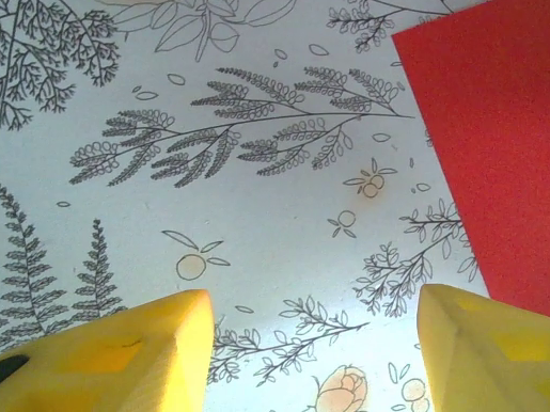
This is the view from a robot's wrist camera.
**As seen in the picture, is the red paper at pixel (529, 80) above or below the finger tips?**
above

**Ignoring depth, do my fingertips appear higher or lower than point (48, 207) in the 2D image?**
lower

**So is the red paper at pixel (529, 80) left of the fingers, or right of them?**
right

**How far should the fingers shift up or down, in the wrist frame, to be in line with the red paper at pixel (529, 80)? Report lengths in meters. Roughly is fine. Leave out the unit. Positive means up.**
0.03

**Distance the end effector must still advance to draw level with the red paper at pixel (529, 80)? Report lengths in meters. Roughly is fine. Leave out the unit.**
0.09

